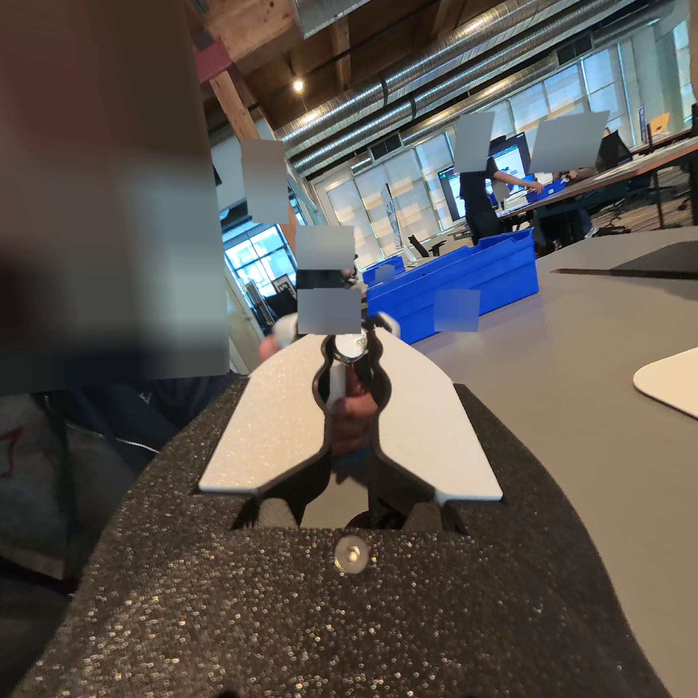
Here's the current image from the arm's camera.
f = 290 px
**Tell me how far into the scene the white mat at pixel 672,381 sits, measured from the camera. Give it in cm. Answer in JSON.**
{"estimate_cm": 19.1}

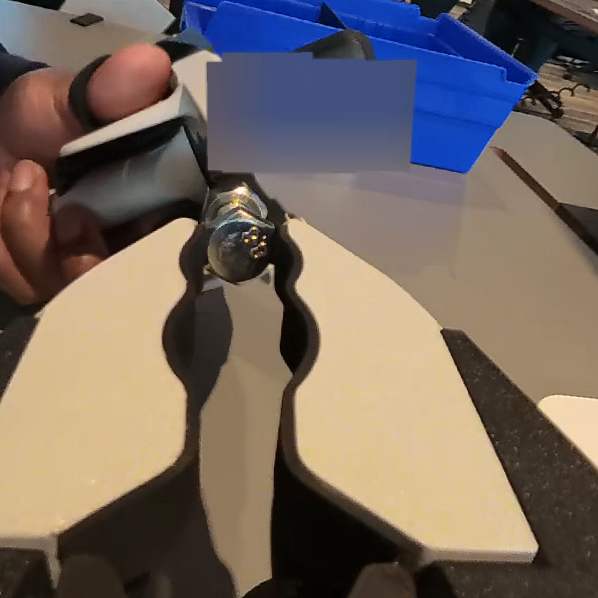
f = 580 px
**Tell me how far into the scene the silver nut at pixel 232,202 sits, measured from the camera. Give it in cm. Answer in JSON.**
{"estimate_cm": 13.9}

